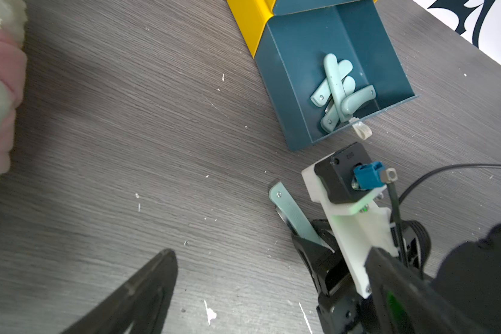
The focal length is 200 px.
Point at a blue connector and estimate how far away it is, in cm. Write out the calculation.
Pixel: (368, 176)
Edge pixels: (368, 164), (373, 188)
Size in pixels = √((373 - 368)² + (188 - 164)²) = 25 px
Real size ≈ 1.5 cm
Distance = focal length · real size / size in pixels = 200 · 1.5 / 25 = 12.0 cm
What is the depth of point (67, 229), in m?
0.177
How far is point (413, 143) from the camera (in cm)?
34.8
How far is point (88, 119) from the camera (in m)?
0.202
